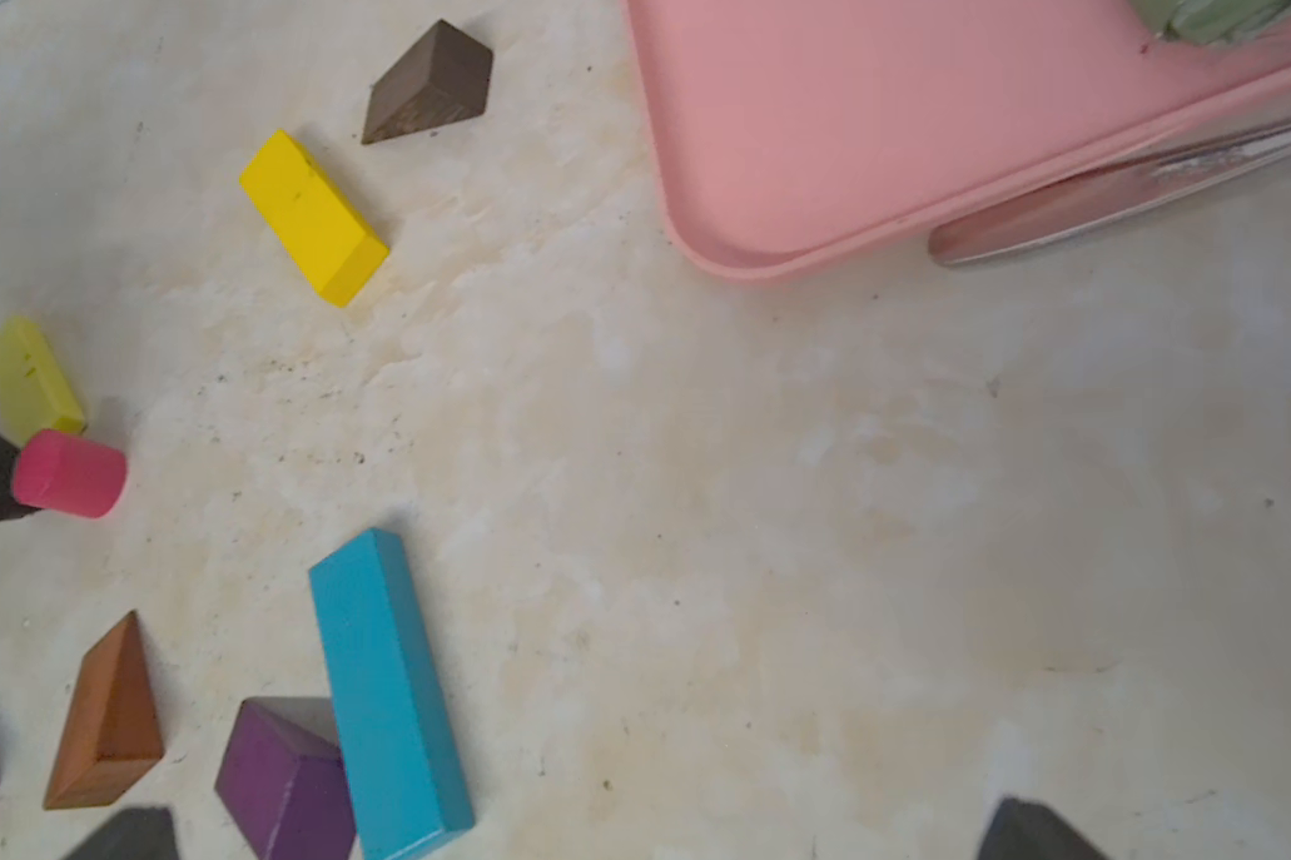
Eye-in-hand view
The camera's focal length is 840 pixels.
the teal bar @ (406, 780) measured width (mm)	33
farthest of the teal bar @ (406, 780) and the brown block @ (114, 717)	brown block
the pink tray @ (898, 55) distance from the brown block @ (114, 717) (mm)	336
